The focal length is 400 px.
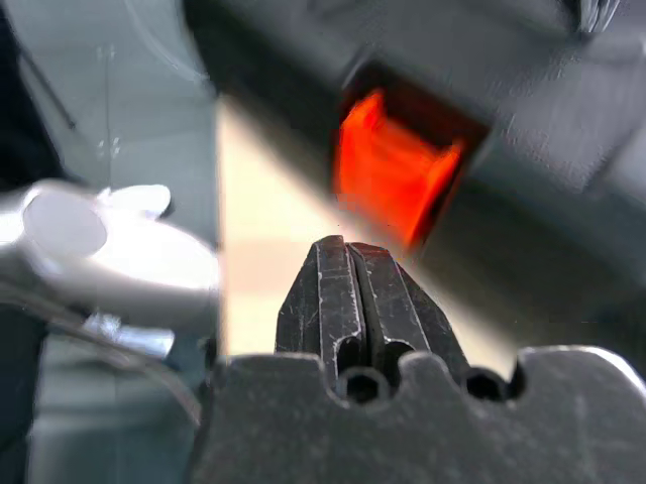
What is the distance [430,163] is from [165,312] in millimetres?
302

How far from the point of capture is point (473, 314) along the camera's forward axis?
0.413 ft

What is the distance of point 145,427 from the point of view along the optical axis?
0.864 meters

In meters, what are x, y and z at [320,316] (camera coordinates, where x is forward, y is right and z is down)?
(0.068, 0.000, 0.012)

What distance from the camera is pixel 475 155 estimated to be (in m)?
0.100

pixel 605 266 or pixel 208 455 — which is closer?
pixel 208 455

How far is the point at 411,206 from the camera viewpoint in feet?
0.401

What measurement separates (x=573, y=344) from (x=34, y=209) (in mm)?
319

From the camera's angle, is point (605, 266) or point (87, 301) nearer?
point (605, 266)

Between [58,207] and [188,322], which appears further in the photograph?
[188,322]

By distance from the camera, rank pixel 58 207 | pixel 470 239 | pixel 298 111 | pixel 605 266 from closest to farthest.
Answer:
pixel 605 266 < pixel 470 239 < pixel 298 111 < pixel 58 207

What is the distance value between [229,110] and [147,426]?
88.7 centimetres

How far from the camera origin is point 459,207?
109 millimetres

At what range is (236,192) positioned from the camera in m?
0.163

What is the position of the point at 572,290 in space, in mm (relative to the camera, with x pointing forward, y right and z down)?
(99, 62, 12)

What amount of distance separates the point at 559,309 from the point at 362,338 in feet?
0.230

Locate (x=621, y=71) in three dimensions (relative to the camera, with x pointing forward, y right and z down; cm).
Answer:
(11.4, 8.5, -4.9)

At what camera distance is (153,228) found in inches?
14.02

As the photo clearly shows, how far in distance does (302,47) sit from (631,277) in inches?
4.04

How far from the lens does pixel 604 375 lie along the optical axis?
4.8 centimetres

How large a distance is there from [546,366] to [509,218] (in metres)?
0.057

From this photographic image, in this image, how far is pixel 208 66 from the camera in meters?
0.172

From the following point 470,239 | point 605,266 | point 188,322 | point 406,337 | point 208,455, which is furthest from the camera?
point 188,322
